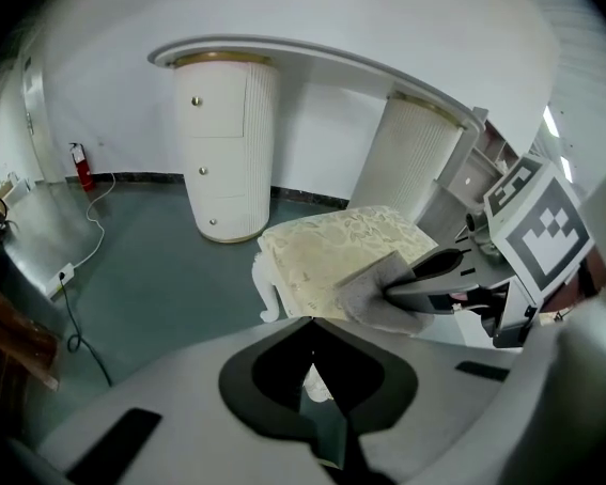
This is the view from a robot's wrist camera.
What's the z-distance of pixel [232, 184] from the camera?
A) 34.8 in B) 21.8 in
B
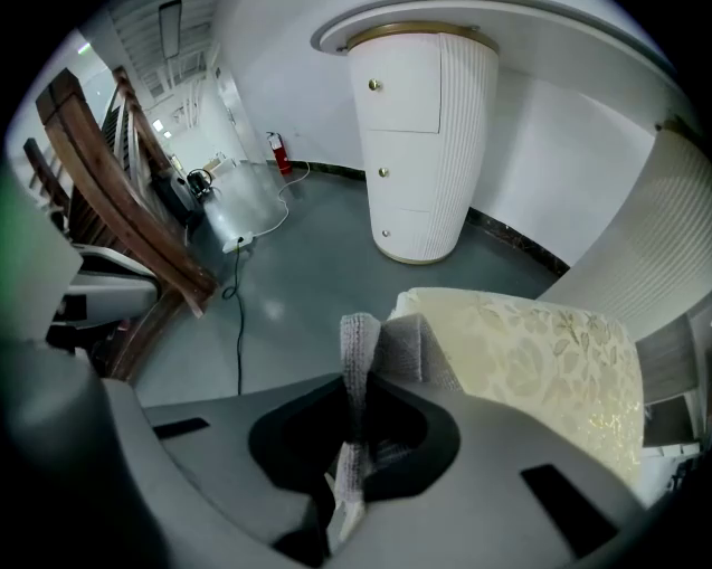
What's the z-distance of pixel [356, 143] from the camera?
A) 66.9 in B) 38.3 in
B
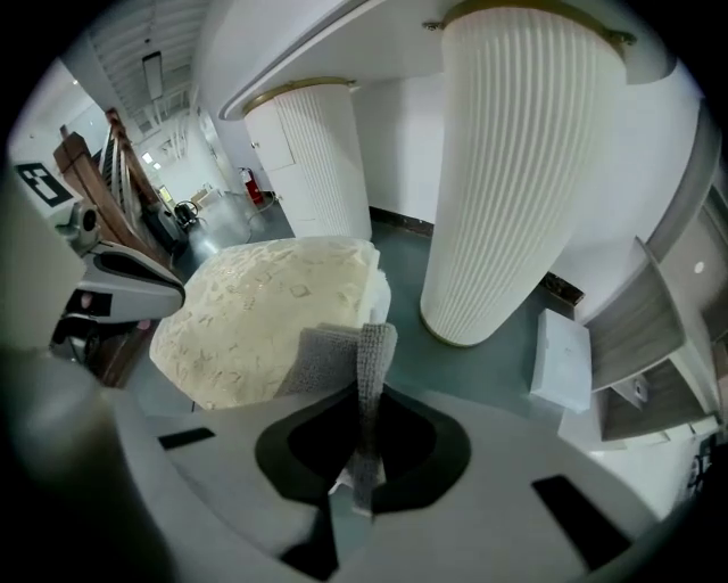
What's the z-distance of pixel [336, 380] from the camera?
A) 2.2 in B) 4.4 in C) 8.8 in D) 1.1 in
B
